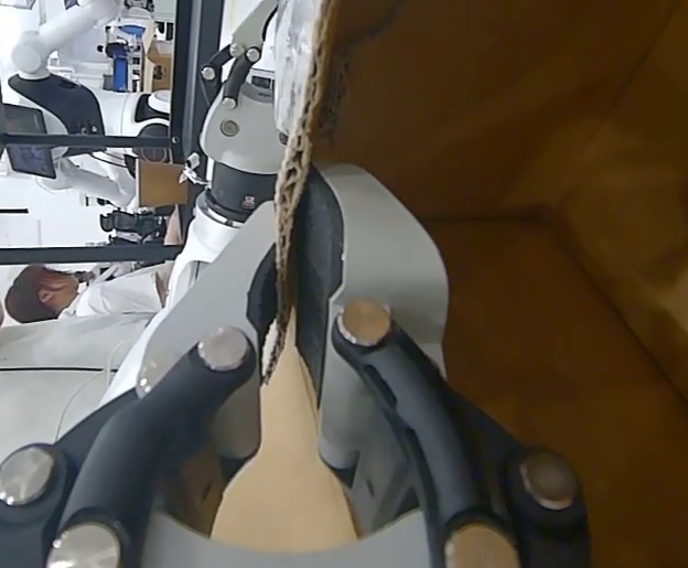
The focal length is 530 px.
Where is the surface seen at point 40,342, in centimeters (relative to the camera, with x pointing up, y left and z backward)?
(-9.5, 47.0, -83.6)

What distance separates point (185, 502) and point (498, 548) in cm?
4.1

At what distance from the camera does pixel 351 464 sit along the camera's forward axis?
94 mm

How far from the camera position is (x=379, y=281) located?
0.090m

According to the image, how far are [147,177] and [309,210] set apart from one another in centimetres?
63.7

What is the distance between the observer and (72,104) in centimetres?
121.7

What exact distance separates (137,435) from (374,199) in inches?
2.17

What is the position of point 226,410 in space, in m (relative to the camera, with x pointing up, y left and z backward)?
(-0.018, 0.017, -0.081)

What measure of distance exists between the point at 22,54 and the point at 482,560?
4.733 ft

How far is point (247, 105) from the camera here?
12.68 inches

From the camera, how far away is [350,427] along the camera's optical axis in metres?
0.089

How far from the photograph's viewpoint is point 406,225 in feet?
0.318

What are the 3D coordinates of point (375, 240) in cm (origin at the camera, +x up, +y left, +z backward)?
(0.7, -0.5, -9.3)

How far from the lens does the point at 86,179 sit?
1.358 meters

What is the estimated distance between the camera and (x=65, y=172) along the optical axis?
1.314 meters

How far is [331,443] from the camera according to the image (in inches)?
3.68
